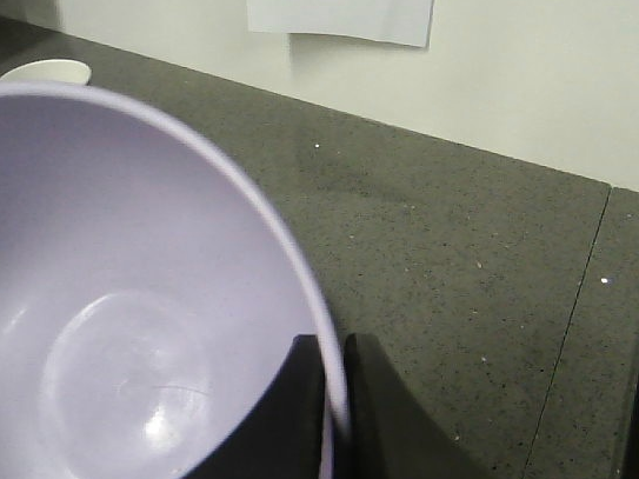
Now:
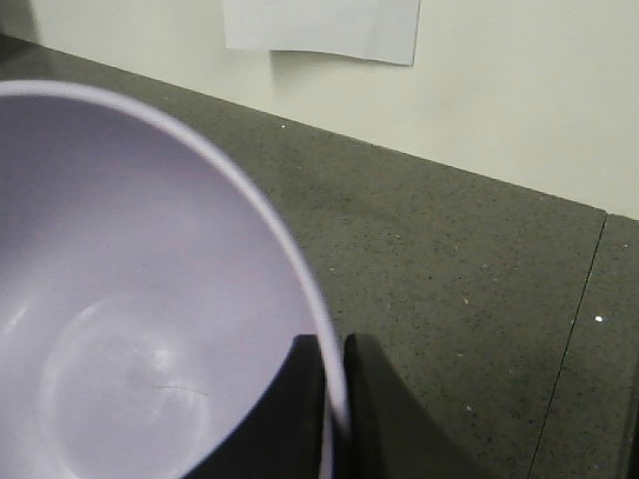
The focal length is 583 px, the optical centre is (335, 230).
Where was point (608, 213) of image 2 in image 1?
[613, 186]
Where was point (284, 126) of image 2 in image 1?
[301, 107]
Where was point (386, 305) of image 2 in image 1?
[404, 269]
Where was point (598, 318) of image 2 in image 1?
[603, 279]
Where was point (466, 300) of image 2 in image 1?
[479, 264]
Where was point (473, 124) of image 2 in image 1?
[484, 102]
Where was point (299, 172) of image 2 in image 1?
[317, 150]
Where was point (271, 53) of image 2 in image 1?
[290, 36]
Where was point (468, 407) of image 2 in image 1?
[483, 358]
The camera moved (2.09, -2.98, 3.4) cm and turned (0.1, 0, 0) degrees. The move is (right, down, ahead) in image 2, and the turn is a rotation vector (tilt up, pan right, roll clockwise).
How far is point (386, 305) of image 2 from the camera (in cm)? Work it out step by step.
In image 1: (404, 269)
Lens distortion: small
With the camera's turn undone = (404, 269) rotated by (-0.1, 0, 0) degrees = (404, 270)
Shift in y = 270 - 305 = -35 px
Pixels from centre = 270 - 230 = 40 px
Depth = (focal length · move down - pixels from centre · move ahead) / shift = (583 · (-2.98) - 40 · 3.4) / (-35) = (-1737.34 - 136) / (-35) = -1873.34 / (-35) = 53.5 cm
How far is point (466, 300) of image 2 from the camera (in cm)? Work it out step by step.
In image 1: (479, 264)
Lens distortion: small
With the camera's turn undone = (479, 264) rotated by (-0.1, 0, 0) degrees = (479, 265)
Shift in y = 265 - 300 = -35 px
Pixels from centre = 265 - 230 = 35 px
Depth = (focal length · move down - pixels from centre · move ahead) / shift = (583 · (-2.98) - 35 · 3.4) / (-35) = (-1737.34 - 119) / (-35) = -1856.34 / (-35) = 53.0 cm
